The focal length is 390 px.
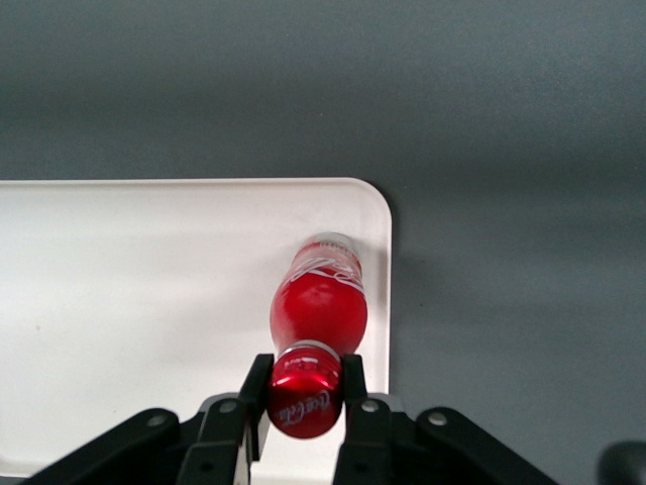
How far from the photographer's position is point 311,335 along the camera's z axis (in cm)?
17.1

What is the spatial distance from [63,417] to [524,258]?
0.421m

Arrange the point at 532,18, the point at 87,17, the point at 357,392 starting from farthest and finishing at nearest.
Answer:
the point at 87,17
the point at 532,18
the point at 357,392

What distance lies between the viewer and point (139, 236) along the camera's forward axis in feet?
1.045

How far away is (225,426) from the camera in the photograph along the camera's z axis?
100 mm

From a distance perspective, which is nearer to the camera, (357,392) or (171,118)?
(357,392)

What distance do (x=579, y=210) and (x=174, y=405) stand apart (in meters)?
0.368

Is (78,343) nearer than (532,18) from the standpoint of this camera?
No

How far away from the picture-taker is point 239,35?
0.291 meters

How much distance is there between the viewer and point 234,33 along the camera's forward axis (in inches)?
11.44

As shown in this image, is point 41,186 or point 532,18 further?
point 41,186

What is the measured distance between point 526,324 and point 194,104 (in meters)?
0.312

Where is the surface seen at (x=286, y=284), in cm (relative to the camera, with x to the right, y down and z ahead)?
(-2.2, 2.2, 20.5)

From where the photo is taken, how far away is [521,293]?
30.3cm

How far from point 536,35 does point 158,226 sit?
320 millimetres

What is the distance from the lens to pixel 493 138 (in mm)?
288

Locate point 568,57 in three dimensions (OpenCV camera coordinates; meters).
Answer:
(0.173, -0.133, 0.276)

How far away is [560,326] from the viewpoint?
0.997 feet

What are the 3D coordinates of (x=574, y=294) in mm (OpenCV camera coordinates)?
(192, 40, 300)

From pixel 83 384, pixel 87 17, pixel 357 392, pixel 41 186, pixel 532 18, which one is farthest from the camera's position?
pixel 83 384

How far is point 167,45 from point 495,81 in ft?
0.814

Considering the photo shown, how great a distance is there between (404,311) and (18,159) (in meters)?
0.339

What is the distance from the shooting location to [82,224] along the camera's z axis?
0.321 meters
